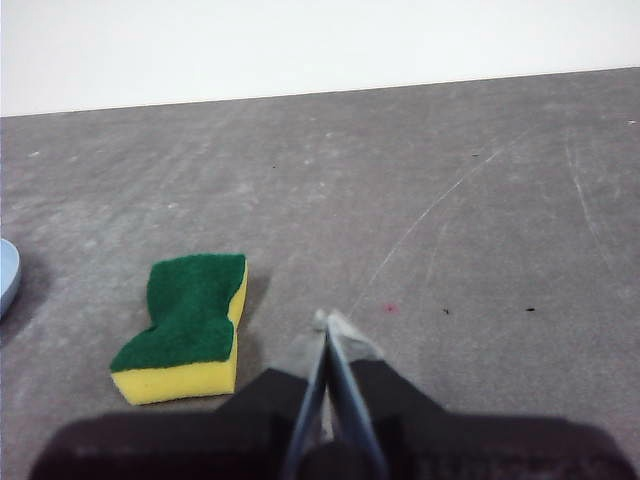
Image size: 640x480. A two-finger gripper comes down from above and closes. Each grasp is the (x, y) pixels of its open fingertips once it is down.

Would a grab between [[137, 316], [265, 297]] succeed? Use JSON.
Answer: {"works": true}

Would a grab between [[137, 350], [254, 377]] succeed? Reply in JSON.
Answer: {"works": true}

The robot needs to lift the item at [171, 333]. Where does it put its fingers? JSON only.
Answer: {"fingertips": [[139, 313], [256, 310]]}

